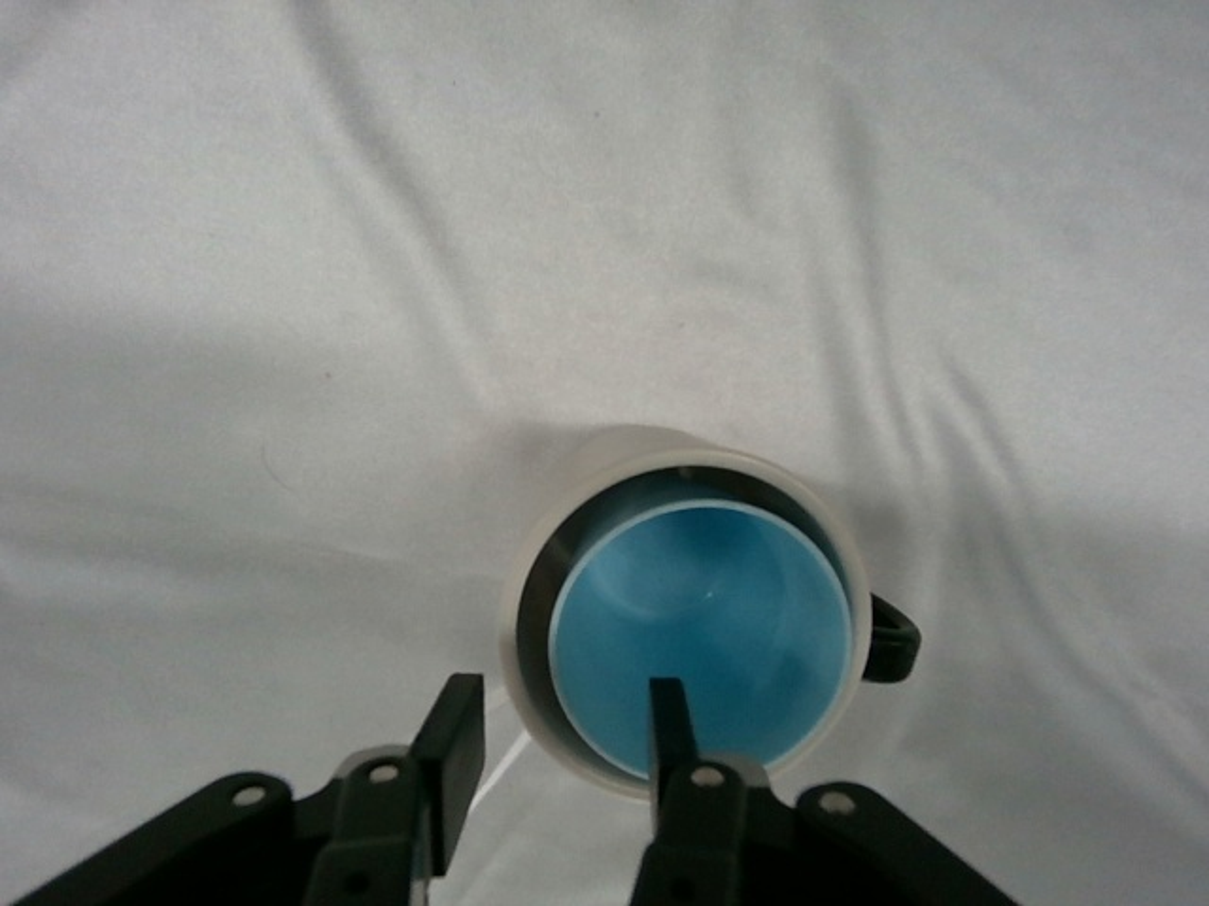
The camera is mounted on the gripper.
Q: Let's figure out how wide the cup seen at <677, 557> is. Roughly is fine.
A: Roughly 4 in
